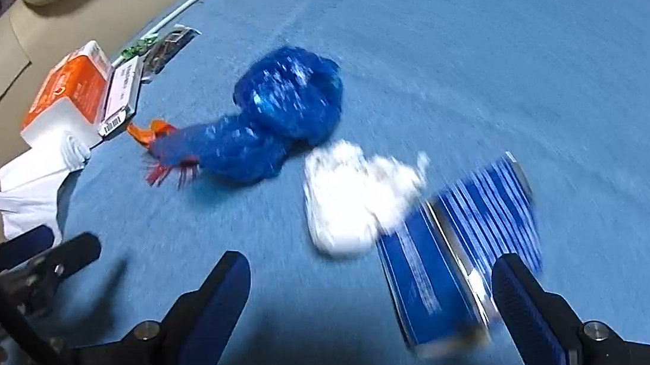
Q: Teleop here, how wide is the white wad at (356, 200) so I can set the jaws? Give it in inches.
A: 2.1 inches.
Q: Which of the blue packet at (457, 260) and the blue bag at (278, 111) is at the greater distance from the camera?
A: The blue bag.
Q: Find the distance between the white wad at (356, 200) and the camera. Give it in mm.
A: 181 millimetres.
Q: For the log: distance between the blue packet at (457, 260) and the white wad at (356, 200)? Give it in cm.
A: 5.7 centimetres.
